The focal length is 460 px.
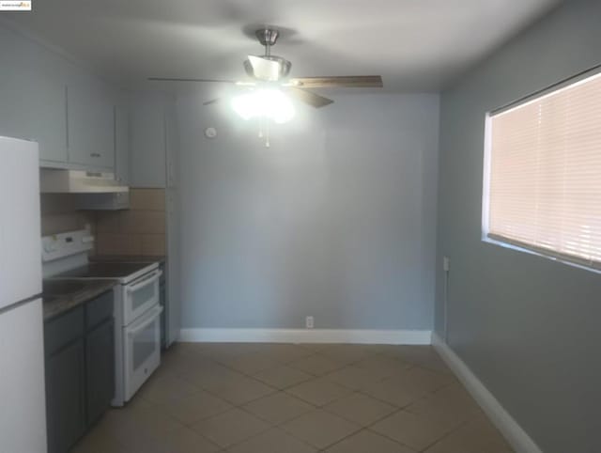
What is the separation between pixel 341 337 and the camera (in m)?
4.59

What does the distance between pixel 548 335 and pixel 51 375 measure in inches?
102

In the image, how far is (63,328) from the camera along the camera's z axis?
2477mm

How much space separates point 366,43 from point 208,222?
7.92 feet

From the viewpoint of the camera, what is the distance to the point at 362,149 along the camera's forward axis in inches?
175

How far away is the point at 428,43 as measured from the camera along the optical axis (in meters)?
2.86

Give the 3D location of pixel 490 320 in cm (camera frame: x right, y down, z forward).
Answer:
(131, 65, 315)

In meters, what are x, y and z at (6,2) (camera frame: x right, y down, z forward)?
(-1.43, -1.09, 2.21)

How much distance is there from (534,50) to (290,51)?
1456 mm

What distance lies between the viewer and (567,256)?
7.40ft

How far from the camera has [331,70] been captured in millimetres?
3486

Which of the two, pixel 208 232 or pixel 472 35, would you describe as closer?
pixel 472 35

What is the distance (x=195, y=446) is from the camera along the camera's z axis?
9.02ft

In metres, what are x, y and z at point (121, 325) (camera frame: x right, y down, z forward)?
(-1.24, 0.69, 3.16)

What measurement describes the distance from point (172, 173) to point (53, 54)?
1.54 m

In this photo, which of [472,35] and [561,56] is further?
[472,35]

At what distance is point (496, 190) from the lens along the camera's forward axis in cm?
316

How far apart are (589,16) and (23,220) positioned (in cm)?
261

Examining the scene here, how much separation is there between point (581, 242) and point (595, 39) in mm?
909

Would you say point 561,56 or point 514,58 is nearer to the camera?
point 561,56

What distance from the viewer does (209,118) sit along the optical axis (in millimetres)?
4469

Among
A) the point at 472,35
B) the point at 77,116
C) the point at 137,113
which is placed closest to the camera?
the point at 472,35

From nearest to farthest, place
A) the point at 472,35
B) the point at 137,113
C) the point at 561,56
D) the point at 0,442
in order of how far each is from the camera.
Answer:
the point at 0,442
the point at 561,56
the point at 472,35
the point at 137,113
